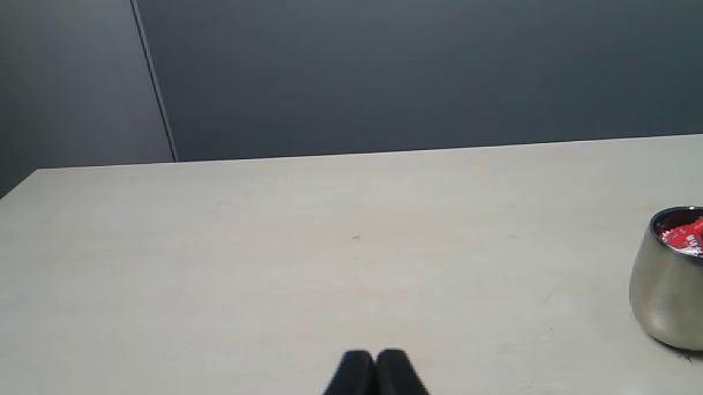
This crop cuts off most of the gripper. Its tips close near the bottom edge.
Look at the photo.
(1) Would you say the cup is less than 20 cm from the gripper's fingertips?
[a] No [b] Yes
Solution: [a]
